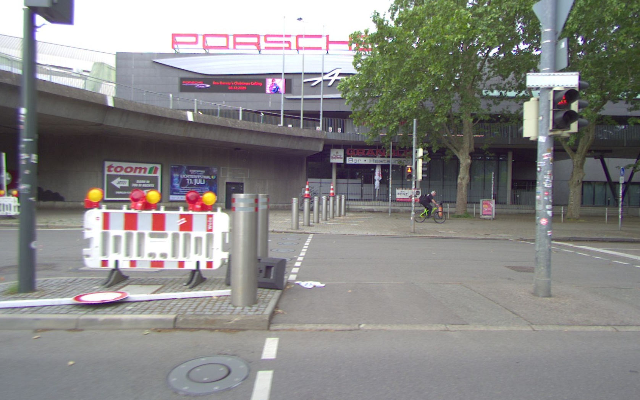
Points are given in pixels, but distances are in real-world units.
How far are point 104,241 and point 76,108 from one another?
1407cm

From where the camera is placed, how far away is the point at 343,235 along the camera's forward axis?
13585mm

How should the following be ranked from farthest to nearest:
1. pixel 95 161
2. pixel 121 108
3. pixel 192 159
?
pixel 192 159 > pixel 95 161 > pixel 121 108

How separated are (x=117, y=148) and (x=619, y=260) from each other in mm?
27882

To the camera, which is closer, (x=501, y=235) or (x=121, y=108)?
(x=501, y=235)

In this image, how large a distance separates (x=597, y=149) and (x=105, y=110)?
37.9 m

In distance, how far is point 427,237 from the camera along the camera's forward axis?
13.4 m

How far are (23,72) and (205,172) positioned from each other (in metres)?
25.4

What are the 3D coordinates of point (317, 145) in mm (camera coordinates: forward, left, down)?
(29912, 164, -4196)

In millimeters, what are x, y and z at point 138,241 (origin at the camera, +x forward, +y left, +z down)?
(10035, 4838, 1066)

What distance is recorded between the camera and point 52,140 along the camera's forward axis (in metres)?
25.6

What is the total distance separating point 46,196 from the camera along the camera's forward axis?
2559 cm

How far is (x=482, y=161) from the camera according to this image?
1367 inches

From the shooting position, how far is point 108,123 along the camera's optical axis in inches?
896

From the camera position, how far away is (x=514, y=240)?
12.7 metres

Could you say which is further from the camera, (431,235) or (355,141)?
(355,141)

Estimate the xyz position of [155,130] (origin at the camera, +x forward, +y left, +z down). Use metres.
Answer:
(24.35, 10.68, -4.36)

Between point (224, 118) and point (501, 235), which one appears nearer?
point (501, 235)

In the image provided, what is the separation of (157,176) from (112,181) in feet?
9.54

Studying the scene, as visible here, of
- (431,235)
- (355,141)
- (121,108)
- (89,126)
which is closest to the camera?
(431,235)

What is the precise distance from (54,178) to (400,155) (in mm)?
25778

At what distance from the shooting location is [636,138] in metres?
29.9

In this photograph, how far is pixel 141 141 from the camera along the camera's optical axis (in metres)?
27.1
